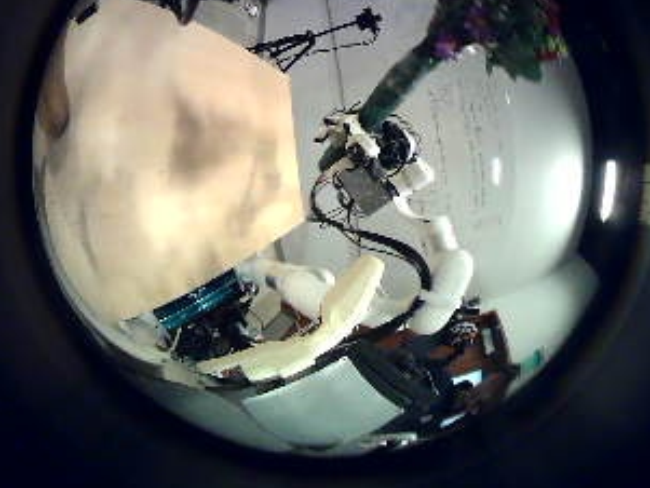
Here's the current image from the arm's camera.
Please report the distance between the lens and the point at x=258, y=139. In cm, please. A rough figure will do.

~48 cm

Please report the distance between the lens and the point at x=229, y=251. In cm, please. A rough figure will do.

~49 cm

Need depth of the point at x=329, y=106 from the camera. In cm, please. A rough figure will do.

~88 cm

